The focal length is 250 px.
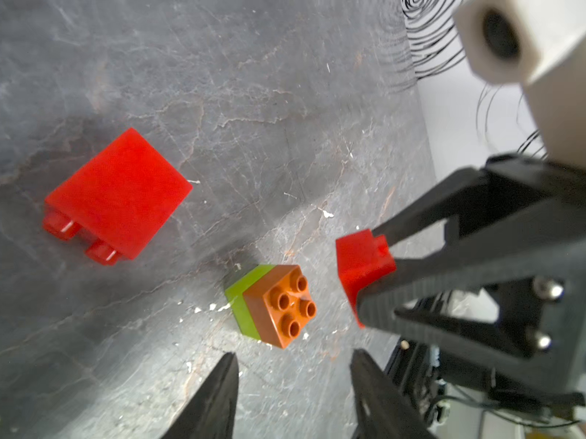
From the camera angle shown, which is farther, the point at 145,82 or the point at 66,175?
the point at 145,82

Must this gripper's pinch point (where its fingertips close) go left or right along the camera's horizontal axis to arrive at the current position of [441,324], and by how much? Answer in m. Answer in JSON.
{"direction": "right", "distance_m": 0.063}

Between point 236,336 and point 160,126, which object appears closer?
point 160,126

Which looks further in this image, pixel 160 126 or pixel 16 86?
pixel 160 126

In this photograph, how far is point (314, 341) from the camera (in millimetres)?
208

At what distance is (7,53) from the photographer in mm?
96

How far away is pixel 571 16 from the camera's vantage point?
0.069 metres

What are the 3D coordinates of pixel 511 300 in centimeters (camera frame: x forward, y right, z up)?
(10.0, 8.9, -3.1)

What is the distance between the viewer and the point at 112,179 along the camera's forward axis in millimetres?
91

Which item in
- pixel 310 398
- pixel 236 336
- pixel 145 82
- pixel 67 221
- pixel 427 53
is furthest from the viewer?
pixel 427 53

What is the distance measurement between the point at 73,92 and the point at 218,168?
7.3 centimetres

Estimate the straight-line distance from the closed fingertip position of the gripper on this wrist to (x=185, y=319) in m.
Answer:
0.071

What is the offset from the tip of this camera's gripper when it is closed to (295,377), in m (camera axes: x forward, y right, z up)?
(0.093, 0.002, -0.062)

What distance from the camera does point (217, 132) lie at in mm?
160

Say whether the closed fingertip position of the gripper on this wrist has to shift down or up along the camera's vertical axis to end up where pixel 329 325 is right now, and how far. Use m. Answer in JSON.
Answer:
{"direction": "down", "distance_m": 0.040}

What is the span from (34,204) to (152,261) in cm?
4.9

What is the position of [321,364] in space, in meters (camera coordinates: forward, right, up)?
(0.211, 0.024, -0.117)

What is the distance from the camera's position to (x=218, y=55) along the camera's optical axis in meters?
0.167

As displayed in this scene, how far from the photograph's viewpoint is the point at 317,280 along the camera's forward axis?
218mm

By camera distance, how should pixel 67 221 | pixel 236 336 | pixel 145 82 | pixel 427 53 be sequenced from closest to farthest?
1. pixel 67 221
2. pixel 145 82
3. pixel 236 336
4. pixel 427 53

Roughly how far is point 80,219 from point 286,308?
0.096m

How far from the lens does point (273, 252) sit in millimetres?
184

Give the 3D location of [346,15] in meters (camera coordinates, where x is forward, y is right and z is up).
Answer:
(0.308, 0.067, 0.238)

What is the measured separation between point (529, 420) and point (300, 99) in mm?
417

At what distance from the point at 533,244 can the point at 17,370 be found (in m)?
0.186

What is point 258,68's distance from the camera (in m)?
0.192

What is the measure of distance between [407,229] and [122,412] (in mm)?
159
